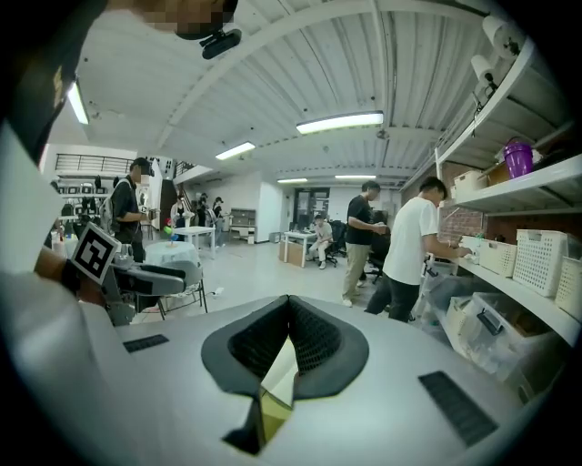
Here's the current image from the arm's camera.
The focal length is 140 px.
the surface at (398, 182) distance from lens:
374.3 centimeters.
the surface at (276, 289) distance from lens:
202.5 centimeters.
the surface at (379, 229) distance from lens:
145.7 centimeters.
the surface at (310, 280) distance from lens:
240.3 centimeters.
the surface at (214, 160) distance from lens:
362.7 centimeters.
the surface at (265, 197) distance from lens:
478.6 centimeters.
